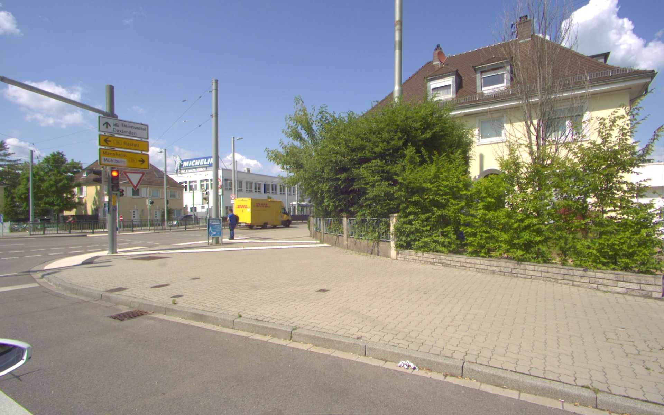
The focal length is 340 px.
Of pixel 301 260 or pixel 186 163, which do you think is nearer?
pixel 301 260

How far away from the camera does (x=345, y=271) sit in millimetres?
7935

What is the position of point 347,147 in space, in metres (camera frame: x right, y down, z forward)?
(0.49, -2.07, 11.11)

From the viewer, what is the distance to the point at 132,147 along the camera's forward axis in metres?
13.6

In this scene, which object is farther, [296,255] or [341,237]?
[341,237]

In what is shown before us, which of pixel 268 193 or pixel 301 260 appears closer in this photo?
pixel 301 260

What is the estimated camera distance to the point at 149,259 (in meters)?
11.2

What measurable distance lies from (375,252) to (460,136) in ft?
21.3

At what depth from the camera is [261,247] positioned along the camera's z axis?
46.8 feet

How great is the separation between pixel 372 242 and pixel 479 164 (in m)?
9.43

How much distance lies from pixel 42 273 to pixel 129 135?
638 centimetres

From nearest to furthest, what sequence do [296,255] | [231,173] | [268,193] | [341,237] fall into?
[296,255] < [341,237] < [231,173] < [268,193]

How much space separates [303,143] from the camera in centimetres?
1649

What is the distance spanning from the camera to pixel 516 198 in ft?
22.2

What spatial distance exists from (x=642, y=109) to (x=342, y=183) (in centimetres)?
791

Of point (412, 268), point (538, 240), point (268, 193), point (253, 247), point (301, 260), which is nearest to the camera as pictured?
point (538, 240)

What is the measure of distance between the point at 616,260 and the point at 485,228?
221 centimetres

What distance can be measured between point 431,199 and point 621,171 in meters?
3.63

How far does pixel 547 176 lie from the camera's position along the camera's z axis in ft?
20.5

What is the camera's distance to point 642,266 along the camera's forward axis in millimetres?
5154

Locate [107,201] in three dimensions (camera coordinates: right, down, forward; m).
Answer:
(-27.61, -1.46, 41.67)

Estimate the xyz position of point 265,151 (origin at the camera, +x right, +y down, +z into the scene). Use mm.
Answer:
(-3128, -2775, 15745)

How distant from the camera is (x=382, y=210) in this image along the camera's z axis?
32.6ft
